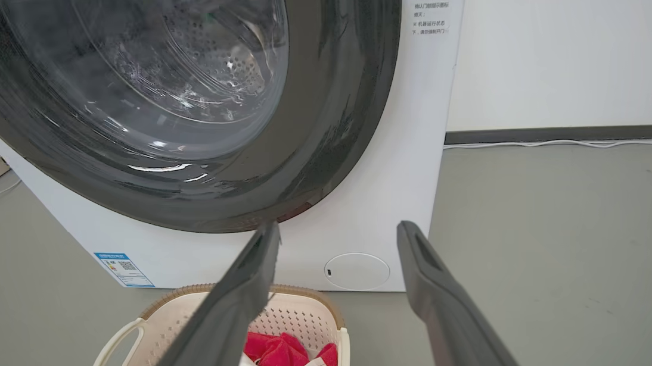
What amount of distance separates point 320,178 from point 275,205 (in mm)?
68

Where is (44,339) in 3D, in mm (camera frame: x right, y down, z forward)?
(-547, 304, 556)

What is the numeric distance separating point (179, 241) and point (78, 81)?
0.811 feet

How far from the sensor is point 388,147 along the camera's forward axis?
0.329 meters

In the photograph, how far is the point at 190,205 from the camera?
37.2cm

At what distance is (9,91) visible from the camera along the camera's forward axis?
1.073ft

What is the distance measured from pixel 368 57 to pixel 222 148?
19.3 cm

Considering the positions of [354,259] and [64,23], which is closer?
[64,23]

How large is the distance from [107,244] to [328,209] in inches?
14.72

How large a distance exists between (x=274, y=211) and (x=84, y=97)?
273 millimetres

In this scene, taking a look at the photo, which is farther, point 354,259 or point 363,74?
point 354,259

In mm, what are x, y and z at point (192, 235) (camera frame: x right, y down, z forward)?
(-198, 79, 440)

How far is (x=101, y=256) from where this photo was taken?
501 mm

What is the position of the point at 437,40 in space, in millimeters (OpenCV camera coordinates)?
(101, -129, 259)

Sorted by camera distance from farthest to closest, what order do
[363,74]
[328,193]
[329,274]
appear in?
[329,274] > [328,193] > [363,74]

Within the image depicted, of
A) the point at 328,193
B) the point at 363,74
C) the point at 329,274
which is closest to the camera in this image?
the point at 363,74

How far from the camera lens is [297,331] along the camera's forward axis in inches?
16.90

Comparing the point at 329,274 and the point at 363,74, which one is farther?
the point at 329,274

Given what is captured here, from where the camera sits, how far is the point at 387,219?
401mm

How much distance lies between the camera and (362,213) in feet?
1.292

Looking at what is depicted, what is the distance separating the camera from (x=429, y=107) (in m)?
0.298

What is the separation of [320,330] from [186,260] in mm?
246

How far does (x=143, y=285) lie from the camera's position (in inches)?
21.51
